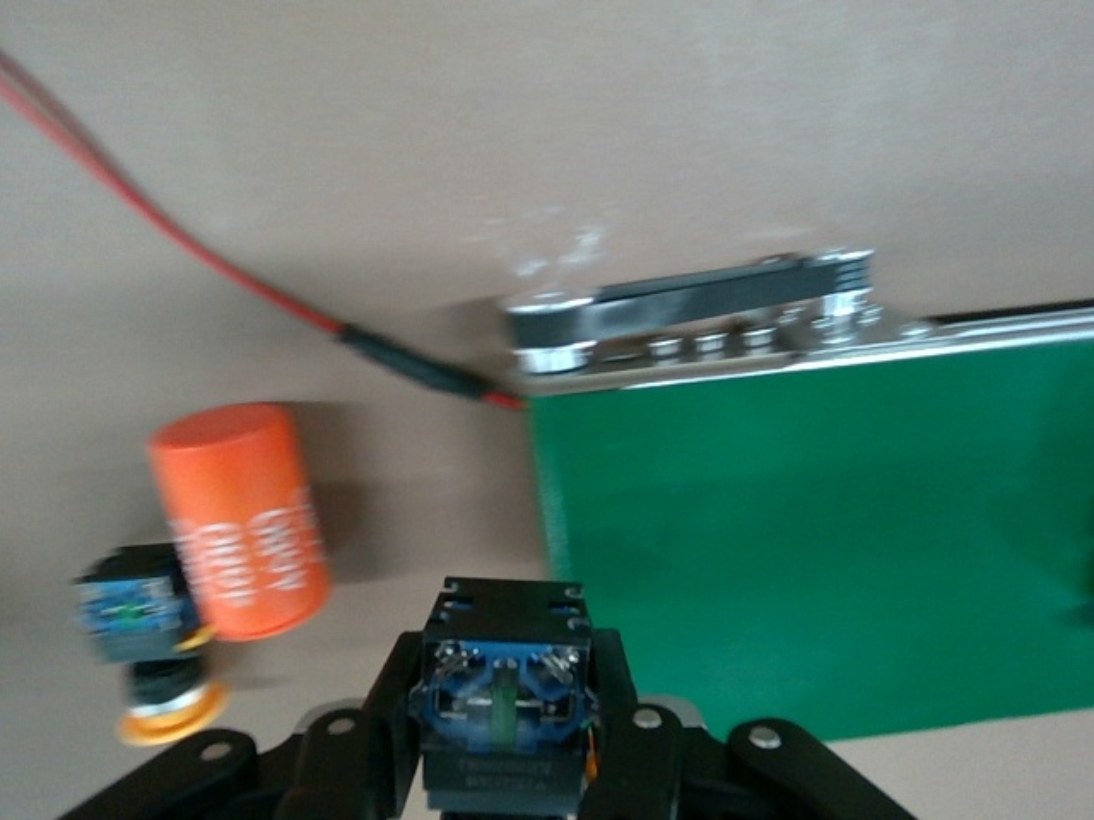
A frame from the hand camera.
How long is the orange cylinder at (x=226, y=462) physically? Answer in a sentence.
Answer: The overall length of the orange cylinder at (x=226, y=462) works out to 9.0 cm.
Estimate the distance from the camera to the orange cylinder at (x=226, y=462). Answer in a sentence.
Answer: The orange cylinder at (x=226, y=462) lies at roughly 23.0 cm from the camera.
